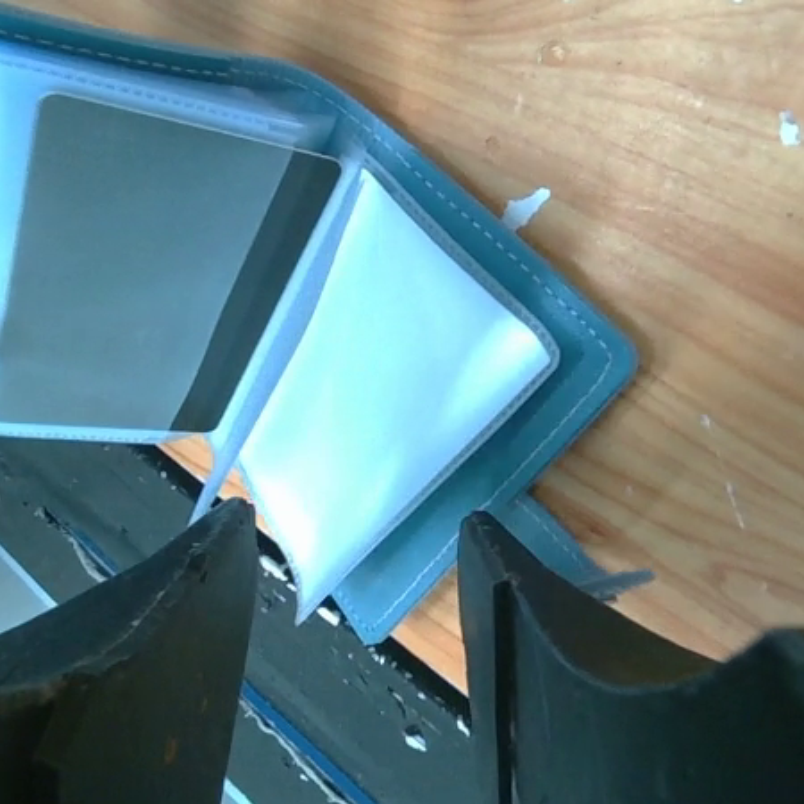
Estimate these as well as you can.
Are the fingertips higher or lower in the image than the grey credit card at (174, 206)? lower
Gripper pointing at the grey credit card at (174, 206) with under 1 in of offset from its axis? no
